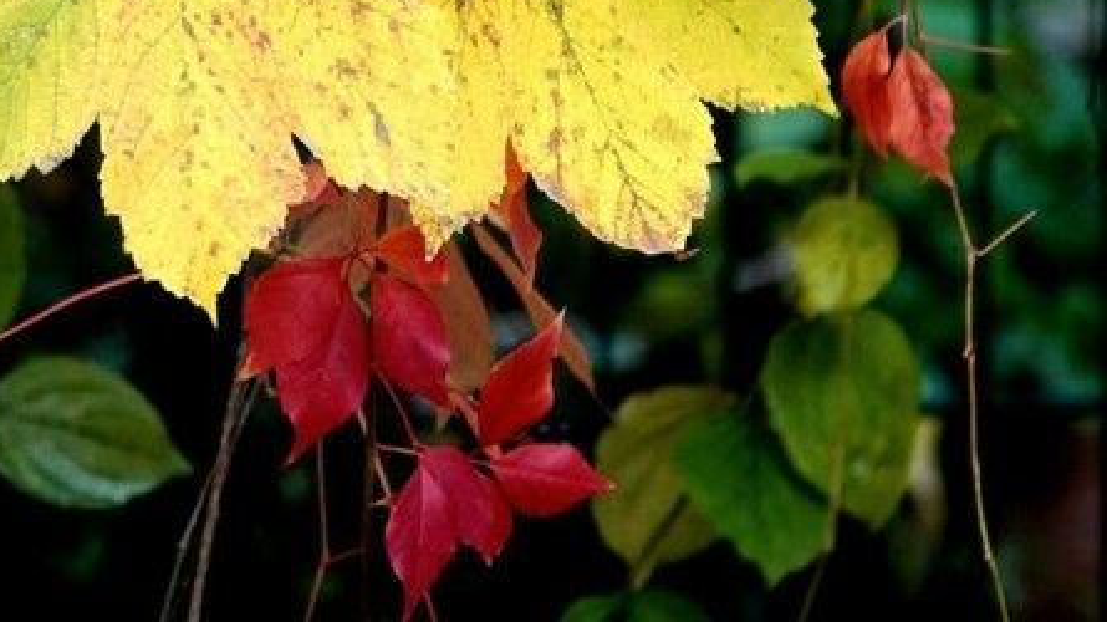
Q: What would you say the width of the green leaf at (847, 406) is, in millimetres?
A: 48mm
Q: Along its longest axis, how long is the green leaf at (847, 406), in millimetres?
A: 69mm
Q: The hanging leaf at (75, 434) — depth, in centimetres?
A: 123.7cm
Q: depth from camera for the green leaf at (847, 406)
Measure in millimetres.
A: 1277mm
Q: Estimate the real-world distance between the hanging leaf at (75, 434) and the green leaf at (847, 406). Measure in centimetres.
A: 24.7cm
